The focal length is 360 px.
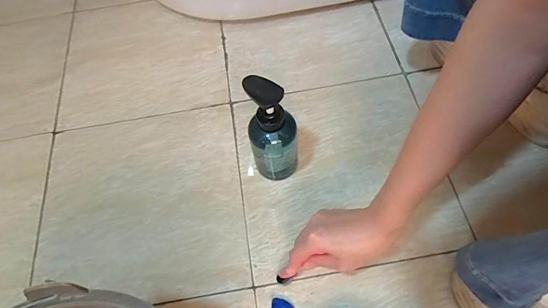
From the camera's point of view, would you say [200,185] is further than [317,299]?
Yes

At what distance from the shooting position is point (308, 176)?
536 mm

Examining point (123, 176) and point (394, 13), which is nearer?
point (123, 176)

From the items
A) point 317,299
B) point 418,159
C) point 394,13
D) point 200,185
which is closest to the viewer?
point 418,159

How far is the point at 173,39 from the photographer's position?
69.0 centimetres

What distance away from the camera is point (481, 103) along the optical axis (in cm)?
32.5

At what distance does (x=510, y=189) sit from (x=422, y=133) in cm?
23.9

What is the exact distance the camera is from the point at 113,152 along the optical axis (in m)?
0.578

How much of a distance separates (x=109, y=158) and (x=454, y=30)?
1.772 feet

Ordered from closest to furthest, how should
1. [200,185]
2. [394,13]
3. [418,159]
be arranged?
[418,159]
[200,185]
[394,13]

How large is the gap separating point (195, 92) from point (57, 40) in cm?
32.1

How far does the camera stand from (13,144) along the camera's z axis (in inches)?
23.42

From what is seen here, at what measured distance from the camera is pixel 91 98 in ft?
2.062

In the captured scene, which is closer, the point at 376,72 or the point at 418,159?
the point at 418,159

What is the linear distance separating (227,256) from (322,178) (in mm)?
175

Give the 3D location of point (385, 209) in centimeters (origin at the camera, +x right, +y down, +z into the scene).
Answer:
(12.1, 6.1, 39.4)

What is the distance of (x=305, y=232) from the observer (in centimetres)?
43.1

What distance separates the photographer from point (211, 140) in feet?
1.894

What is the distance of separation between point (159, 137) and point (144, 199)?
10.5 centimetres

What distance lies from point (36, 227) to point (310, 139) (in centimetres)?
42.6

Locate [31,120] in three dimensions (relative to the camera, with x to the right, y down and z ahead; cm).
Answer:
(-41.8, -5.8, 62.1)

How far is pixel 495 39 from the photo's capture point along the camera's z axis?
291mm

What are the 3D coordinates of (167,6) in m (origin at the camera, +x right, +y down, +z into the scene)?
(-0.212, -0.292, 0.714)
